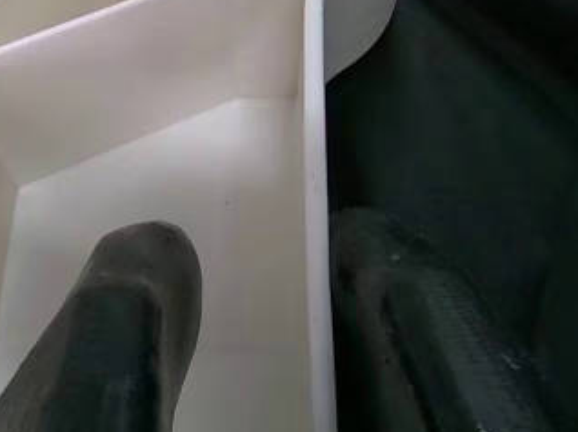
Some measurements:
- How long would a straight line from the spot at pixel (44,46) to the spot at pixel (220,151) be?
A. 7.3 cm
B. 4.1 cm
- B.
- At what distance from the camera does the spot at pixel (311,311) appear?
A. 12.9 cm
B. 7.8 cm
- B.
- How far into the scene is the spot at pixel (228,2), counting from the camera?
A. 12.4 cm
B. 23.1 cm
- A.
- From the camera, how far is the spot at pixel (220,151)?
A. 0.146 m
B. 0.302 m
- A.
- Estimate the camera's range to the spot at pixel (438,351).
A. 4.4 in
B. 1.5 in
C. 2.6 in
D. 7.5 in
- C.
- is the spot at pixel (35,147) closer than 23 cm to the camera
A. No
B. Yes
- B.
